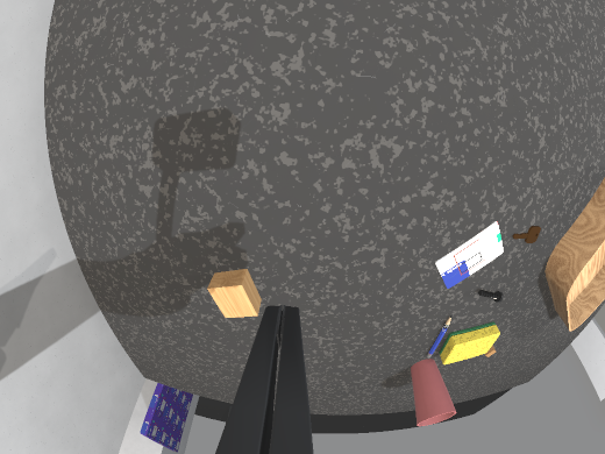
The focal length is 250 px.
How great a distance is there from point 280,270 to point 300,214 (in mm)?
67

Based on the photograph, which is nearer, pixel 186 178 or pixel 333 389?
pixel 186 178

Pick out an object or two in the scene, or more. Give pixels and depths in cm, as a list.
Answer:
- block [235,293]: 23.0 cm
- key [529,234]: 20.7 cm
- bolt [496,295]: 24.8 cm
- cup [429,394]: 28.0 cm
- card [470,255]: 22.7 cm
- pencil [439,337]: 29.6 cm

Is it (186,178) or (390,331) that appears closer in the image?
(186,178)

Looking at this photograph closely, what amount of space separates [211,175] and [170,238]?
8.8cm

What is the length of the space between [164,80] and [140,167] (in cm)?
8.3

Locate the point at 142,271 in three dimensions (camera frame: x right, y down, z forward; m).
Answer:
(-0.200, 0.055, 0.258)

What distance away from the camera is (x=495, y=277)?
0.804 feet

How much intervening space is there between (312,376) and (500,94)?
460 mm

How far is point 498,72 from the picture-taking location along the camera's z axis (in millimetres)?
134

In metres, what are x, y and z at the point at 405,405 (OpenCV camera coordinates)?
(0.262, 0.452, 0.468)

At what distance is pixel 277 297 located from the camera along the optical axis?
26.5cm

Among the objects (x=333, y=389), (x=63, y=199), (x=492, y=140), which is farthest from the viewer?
(x=333, y=389)

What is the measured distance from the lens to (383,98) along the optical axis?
0.525ft

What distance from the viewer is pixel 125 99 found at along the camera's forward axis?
158 mm

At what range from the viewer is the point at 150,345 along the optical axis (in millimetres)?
354

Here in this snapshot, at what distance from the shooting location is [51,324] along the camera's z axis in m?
0.195

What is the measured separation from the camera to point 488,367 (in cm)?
38.6
